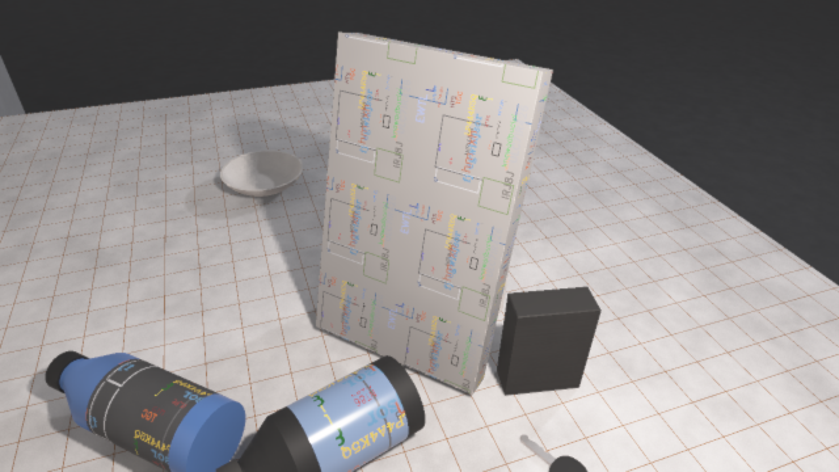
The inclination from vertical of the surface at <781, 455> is 90°.
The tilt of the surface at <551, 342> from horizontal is 90°.
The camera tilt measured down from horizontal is 36°.
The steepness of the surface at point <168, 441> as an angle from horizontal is 48°.
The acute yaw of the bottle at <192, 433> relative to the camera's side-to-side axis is 25°.
